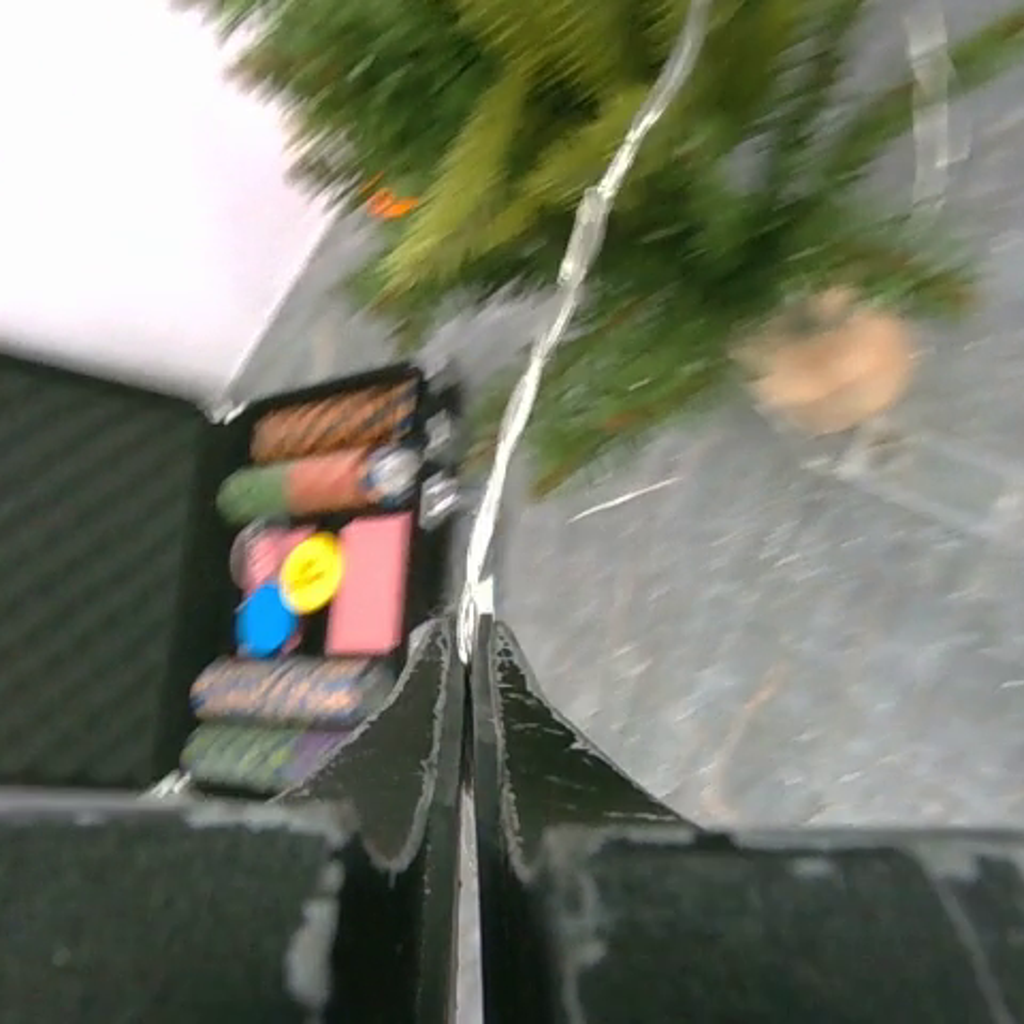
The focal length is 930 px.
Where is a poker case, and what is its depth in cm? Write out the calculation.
Pixel: (52, 592)
Edges: (124, 787), (150, 387)
Apparent span = sqrt((150 - 124)**2 + (787 - 387)**2) = 401 px
Actual span ~ 29.5 cm
Depth = focal length * actual span / apparent span = 930 * 29.5 / 401 = 68.4 cm
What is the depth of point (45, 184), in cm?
63.3
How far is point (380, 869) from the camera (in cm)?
4.1
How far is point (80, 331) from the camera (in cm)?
69.8
